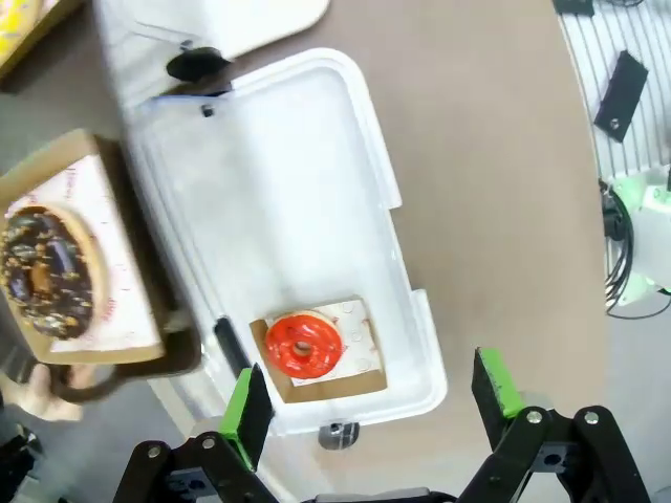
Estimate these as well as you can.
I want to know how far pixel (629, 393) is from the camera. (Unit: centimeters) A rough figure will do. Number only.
108
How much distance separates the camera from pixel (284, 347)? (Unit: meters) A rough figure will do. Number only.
0.44
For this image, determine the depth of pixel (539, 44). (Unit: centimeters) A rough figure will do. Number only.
33
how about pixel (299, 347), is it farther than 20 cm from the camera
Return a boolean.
True
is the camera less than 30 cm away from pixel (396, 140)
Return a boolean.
False
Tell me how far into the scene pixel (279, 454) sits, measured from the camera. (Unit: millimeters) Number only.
560
